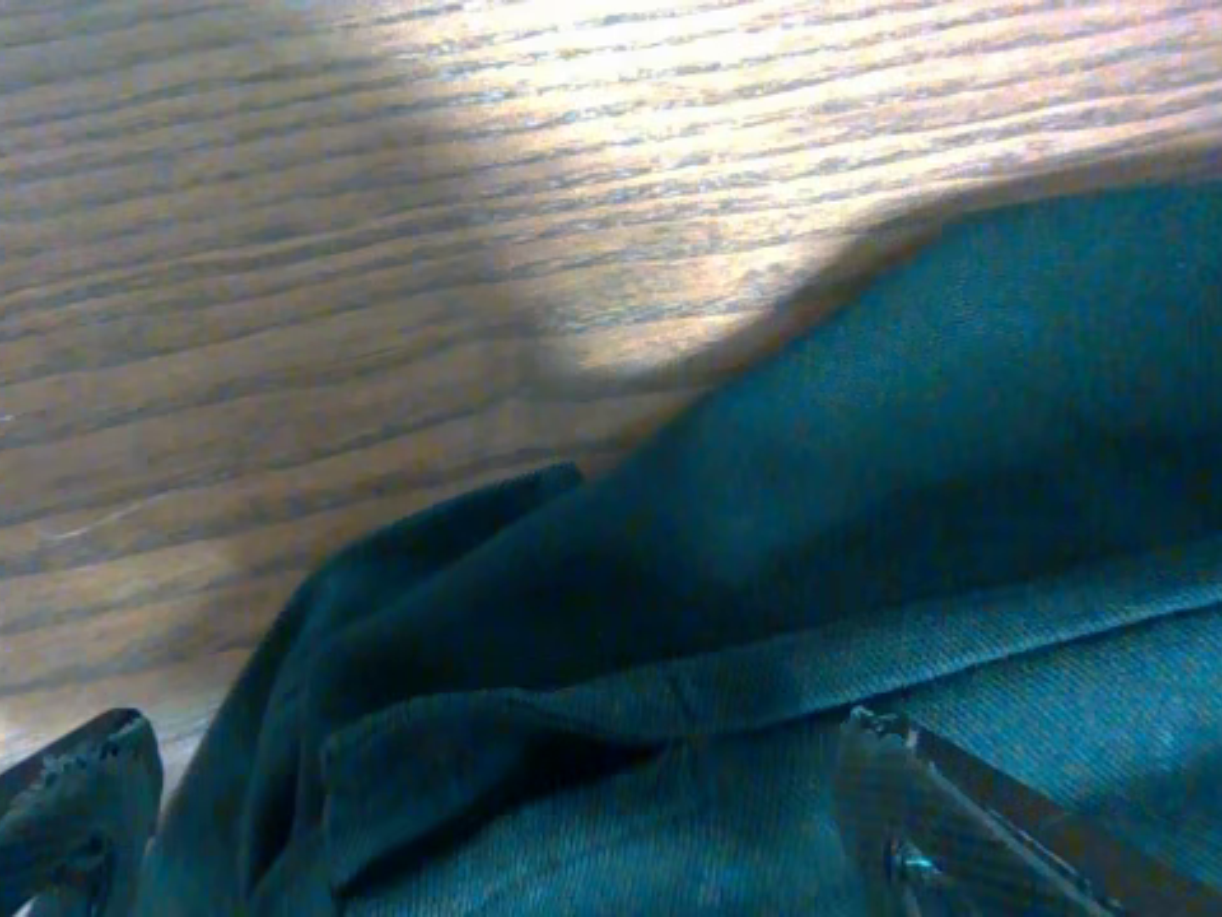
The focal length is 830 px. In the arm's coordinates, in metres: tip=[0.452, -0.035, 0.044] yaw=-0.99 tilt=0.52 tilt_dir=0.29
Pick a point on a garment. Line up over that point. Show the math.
Garment: pixel (961, 526)
Where the gripper would land: (471, 711)
Error right in the picture ~ 0.092 m
Error up in the picture ~ 0.024 m
Picture right, in the arm's axes = (cos(yaw), sin(yaw)) = (cos(-0.99), sin(-0.99)) = (0.549, -0.836)
Picture up, in the arm's axes = (-sin(yaw), cos(yaw)) = (0.836, 0.549)
Move = error right * picture right + error up * picture up = 0.092 * (0.549, -0.836) + 0.024 * (0.836, 0.549) = (0.071, -0.064) m
Goal = tip + move = (0.452, -0.035) + (0.071, -0.064) = (0.523, -0.099) m
Distance to move = sqrt(0.071**2 + (-0.064)**2) = 0.096 m
Lined up already (within 0.02 m)? 0.096 >= 0.02, so no
